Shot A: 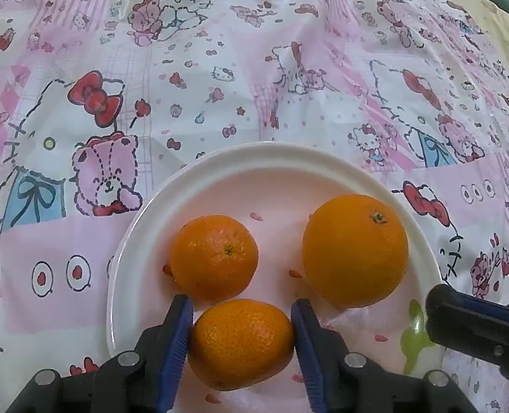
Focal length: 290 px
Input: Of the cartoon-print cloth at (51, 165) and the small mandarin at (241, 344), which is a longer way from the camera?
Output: the cartoon-print cloth
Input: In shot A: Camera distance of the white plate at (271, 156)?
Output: about 17.7 centimeters
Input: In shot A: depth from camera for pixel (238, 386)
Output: about 9.3 centimeters
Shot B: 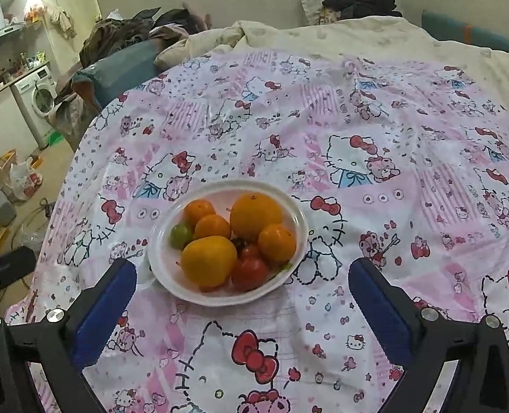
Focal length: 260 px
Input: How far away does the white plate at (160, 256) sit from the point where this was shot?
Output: about 30.0 centimeters
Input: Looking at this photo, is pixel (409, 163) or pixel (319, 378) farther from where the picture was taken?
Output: pixel (409, 163)
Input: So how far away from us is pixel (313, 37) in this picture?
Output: about 103.0 centimeters
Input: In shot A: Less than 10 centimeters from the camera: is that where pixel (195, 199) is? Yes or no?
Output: no
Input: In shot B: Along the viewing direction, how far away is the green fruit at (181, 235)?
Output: about 32.1 centimeters
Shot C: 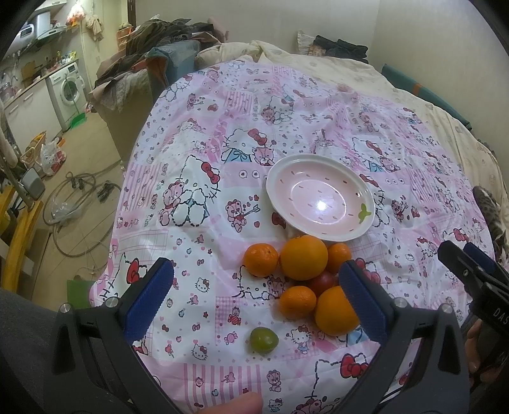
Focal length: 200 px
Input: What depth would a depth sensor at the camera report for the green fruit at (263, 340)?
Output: about 16.8 centimeters
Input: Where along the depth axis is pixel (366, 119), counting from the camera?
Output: about 49.7 centimeters
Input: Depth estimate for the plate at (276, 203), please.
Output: about 29.1 centimeters
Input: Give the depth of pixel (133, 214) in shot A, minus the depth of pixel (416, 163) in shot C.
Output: -25.9 centimeters
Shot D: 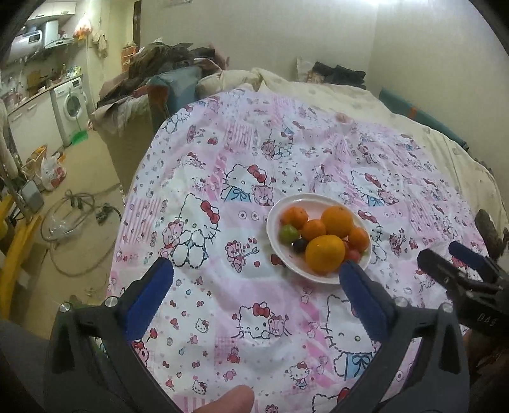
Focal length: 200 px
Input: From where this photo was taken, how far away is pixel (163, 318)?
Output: about 19.1 centimeters
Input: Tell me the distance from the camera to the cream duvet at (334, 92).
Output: about 112.0 centimeters
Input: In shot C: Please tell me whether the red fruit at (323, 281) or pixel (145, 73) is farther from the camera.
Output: pixel (145, 73)
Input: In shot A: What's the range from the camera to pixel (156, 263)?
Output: about 13.8 centimeters
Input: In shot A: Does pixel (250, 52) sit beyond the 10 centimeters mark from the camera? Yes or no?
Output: yes
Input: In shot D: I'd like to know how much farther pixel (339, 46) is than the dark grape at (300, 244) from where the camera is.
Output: about 88.9 centimeters
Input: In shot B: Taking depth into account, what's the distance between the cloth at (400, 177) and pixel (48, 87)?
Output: about 307.1 centimeters
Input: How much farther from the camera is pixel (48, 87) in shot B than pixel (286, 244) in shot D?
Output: 155.5 centimeters
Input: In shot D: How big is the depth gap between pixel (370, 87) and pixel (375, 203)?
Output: about 86.4 centimeters
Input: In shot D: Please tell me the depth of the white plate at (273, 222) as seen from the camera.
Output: about 33.3 centimeters
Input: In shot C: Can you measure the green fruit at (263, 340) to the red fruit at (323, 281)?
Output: about 10.5 centimeters
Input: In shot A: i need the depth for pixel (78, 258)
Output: about 13.0 centimeters
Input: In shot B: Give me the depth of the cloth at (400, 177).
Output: about 33.0 centimeters
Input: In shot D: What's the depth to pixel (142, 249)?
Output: about 27.7 centimeters
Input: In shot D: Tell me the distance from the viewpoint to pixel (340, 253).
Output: about 26.2 centimeters
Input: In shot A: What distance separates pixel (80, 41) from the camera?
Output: about 21.1 centimeters
